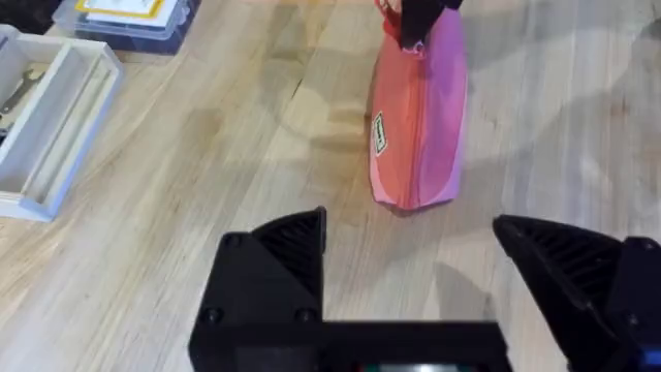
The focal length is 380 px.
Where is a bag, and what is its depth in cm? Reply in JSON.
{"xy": [418, 103], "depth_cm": 28.6}
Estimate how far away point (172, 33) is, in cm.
42.1
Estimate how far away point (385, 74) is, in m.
0.349
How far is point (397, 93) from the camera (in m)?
0.310
